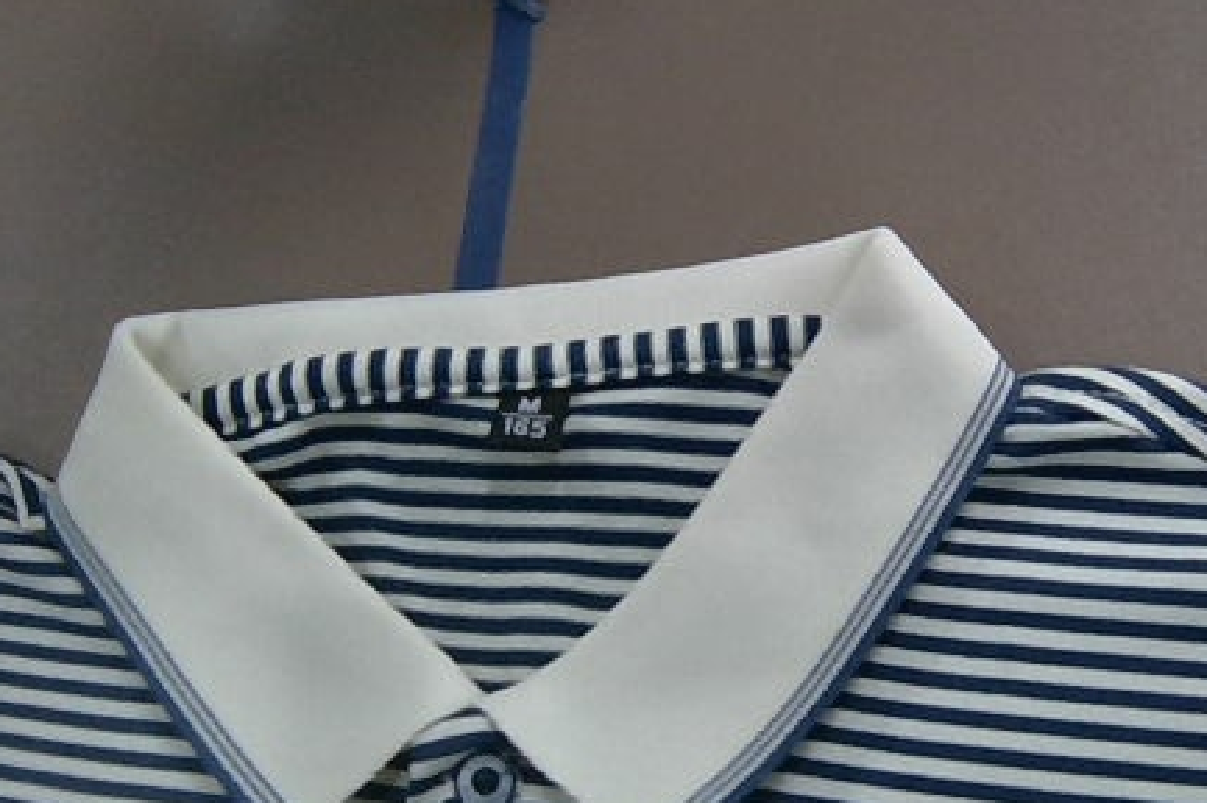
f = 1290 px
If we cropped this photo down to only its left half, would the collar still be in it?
Yes.
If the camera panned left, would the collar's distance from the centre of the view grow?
No.
